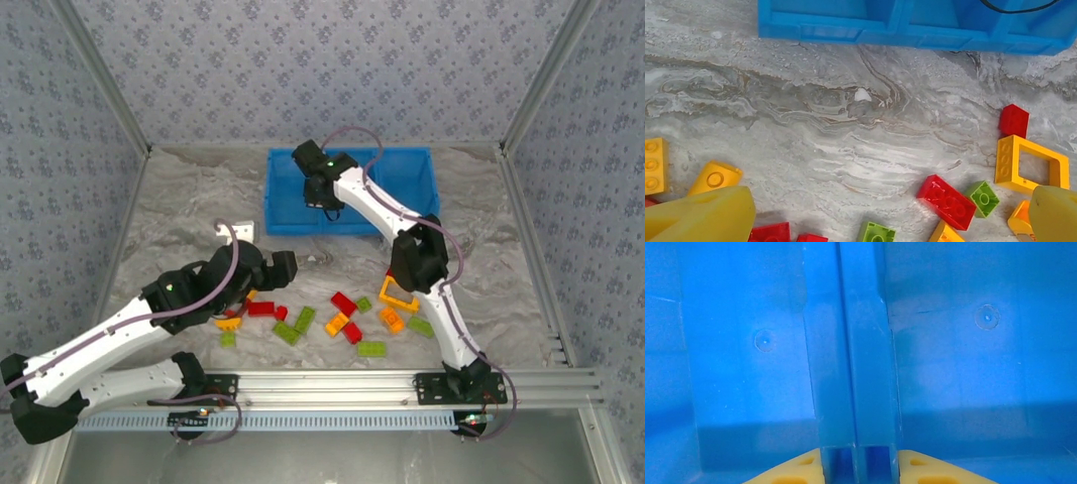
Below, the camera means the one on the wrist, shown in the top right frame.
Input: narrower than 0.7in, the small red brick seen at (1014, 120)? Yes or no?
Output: no
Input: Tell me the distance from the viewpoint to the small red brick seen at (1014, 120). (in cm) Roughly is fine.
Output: 41
